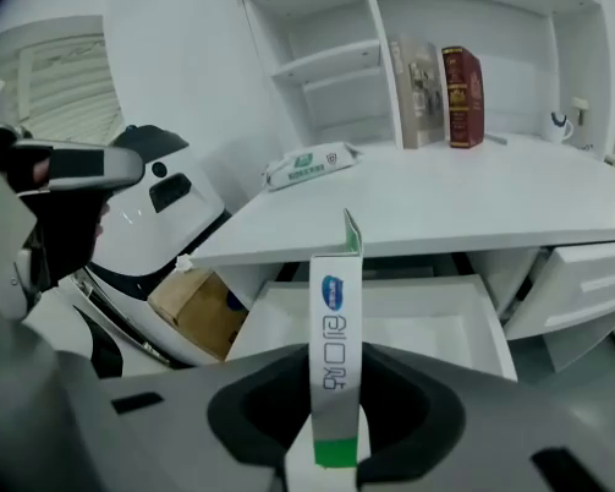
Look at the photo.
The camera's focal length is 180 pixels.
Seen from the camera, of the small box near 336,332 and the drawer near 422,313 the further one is the drawer.
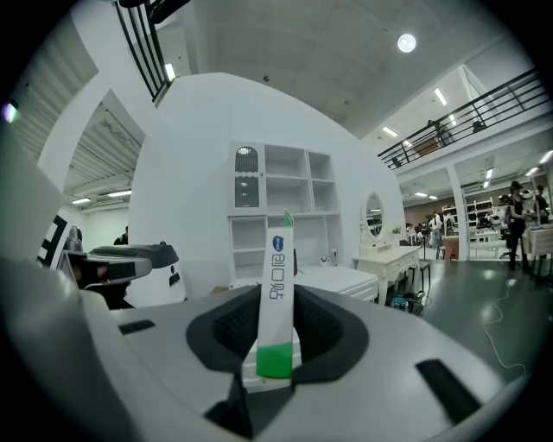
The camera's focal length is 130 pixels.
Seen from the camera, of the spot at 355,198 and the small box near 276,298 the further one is the spot at 355,198.
